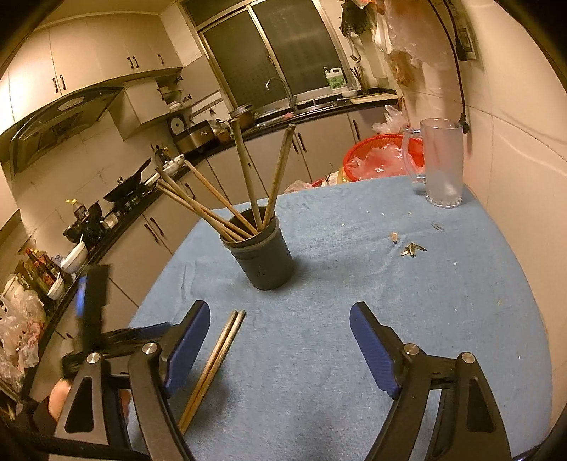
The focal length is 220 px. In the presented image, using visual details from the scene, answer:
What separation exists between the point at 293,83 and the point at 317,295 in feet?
6.504

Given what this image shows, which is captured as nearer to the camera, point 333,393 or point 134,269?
point 333,393

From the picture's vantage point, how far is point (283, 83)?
4.996 feet

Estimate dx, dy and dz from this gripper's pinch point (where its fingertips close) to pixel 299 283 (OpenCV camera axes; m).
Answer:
(0.029, 0.019, 0.185)

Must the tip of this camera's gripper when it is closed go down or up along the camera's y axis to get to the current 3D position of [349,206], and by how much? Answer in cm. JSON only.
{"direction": "up", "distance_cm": 11.4}

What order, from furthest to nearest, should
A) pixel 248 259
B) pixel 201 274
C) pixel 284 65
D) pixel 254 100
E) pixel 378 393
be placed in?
pixel 254 100 > pixel 284 65 > pixel 201 274 > pixel 248 259 > pixel 378 393

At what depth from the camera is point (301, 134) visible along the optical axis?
129.0 cm

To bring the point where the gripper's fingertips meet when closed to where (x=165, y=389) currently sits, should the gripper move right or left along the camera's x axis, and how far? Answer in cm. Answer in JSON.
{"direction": "left", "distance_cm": 4.4}

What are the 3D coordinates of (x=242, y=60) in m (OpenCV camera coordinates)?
(-0.338, -1.710, 1.448)

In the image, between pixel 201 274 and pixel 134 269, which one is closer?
pixel 201 274

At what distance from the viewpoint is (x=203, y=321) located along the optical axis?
0.109 metres

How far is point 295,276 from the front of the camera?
12.93 inches

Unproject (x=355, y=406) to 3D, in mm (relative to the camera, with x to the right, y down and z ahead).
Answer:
(75, 159, 160)

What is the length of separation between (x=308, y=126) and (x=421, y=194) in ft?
3.608

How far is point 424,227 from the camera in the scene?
0.299 m

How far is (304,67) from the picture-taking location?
4.688ft

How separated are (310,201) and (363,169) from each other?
0.882 ft

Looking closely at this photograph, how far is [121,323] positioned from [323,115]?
1645 millimetres

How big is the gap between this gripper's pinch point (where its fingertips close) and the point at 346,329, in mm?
143

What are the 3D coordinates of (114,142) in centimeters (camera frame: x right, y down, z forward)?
(-135.4, -84.3, 124.5)

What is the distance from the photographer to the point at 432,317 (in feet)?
0.639

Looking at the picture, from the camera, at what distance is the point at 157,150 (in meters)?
1.617

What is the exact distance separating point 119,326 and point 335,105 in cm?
179.6

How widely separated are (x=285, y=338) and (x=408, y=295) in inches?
6.43

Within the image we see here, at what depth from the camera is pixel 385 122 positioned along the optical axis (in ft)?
3.482

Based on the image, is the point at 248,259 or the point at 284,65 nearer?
the point at 248,259

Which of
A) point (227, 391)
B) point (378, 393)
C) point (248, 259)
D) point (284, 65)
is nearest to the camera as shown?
point (378, 393)
